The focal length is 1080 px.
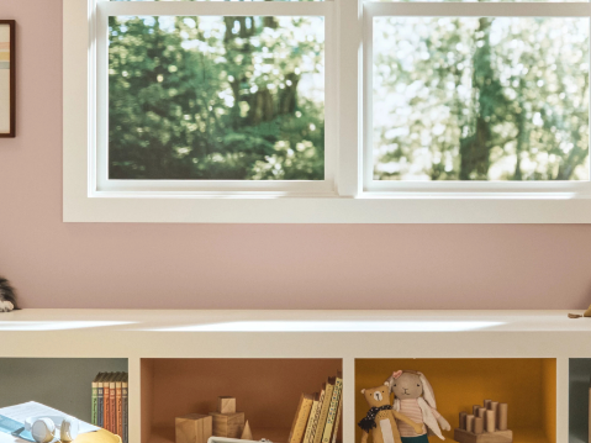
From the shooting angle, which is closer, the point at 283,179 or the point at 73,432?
the point at 73,432

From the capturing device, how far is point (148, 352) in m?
3.59

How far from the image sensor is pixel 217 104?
417 centimetres

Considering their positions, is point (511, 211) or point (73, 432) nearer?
point (73, 432)

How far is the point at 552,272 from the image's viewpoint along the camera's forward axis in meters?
4.15

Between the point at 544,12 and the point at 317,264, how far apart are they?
129cm

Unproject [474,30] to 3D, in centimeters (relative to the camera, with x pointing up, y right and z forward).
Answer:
(74, 69, 419)

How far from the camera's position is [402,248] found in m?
4.11

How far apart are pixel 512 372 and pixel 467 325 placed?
1.47 ft

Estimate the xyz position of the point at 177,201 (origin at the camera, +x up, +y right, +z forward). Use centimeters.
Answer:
(7, -45, 404)

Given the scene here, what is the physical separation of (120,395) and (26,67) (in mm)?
1297

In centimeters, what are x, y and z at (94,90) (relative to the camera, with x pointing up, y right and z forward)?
(50, -77, 408)

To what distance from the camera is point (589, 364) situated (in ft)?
13.7

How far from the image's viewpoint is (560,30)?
4.20 m

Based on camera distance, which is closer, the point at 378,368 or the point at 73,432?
the point at 73,432

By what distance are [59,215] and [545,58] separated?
1.96 metres

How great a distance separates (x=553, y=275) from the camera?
13.6 feet

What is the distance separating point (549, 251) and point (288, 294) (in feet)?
3.27

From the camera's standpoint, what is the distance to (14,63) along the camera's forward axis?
3.99 metres

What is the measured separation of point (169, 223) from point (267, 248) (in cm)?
38

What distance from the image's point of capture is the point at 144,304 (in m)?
4.08
